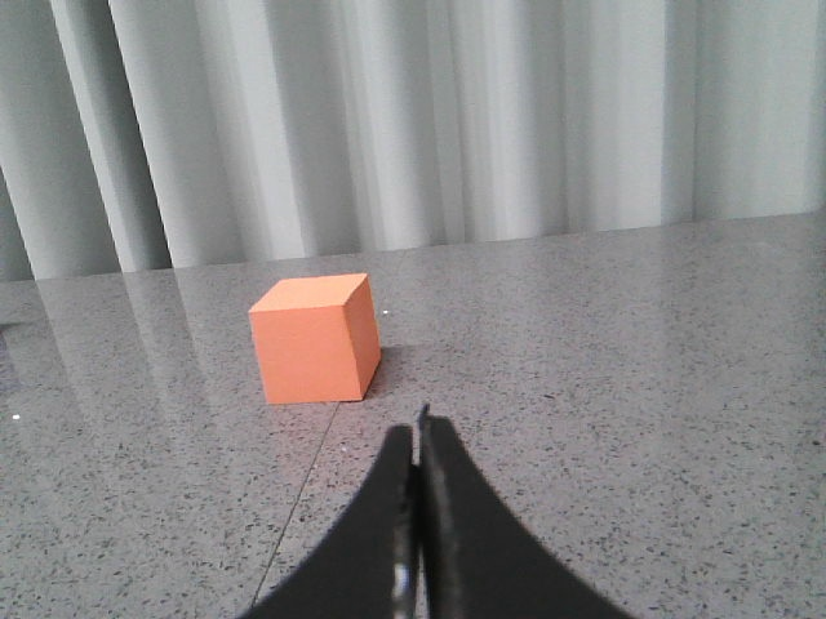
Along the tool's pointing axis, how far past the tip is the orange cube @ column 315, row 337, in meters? 0.243
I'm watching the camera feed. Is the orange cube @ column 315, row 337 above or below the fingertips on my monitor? above
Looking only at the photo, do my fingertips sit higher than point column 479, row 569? yes
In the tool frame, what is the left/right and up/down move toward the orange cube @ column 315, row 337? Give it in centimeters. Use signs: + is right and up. (-6.0, -8.4)
